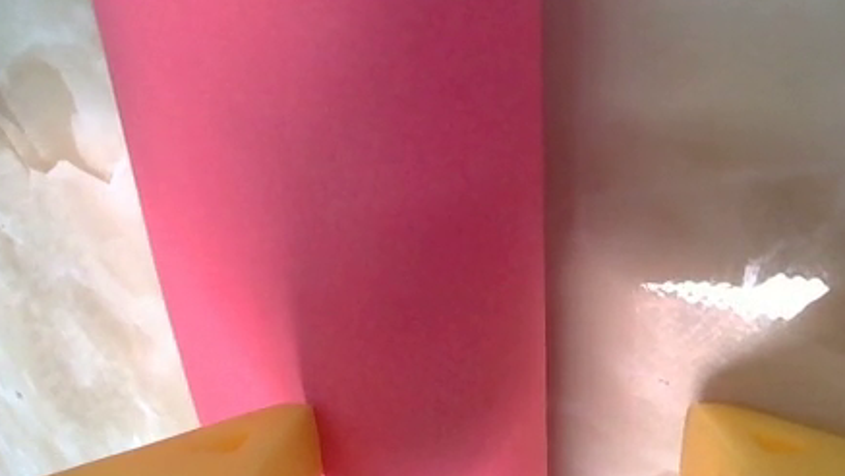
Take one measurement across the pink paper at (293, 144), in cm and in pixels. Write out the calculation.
Actual span ≈ 5.0 cm
Edge pixels: (129, 147), (539, 141)
Apparent span = √((539 - 129)² + (147 - 141)²) = 410 px
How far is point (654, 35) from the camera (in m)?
0.08
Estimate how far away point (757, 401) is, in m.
0.09
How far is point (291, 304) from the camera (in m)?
0.09
